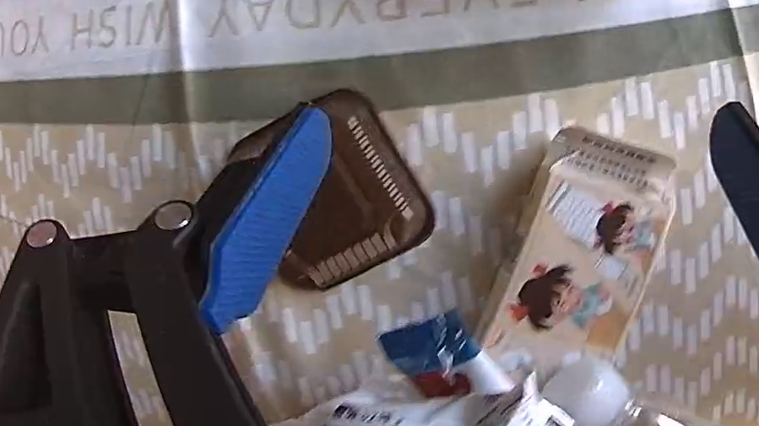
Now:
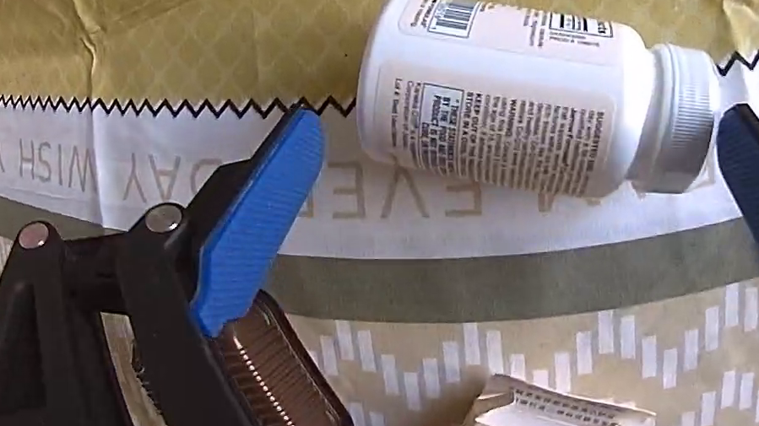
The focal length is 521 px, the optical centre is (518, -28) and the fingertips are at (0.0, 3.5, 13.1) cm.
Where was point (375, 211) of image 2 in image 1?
[458, 6]
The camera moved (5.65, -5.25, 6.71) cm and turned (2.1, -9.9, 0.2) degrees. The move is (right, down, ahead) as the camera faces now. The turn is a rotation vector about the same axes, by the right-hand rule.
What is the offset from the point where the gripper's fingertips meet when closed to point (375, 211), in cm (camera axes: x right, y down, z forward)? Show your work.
In image 1: (458, 6)
Lens distortion: too large to triangulate
Estimated depth ≈ 14.6 cm
Right of the camera ≈ -4.5 cm
Down from the camera ≈ 7.5 cm
From the fingertips = (right, down, depth) − fingertips = (-4.5, 7.5, 14.6) − (0.0, 3.5, 13.1) = (-4.5, 4.0, 1.5) cm
Between the fingers? no
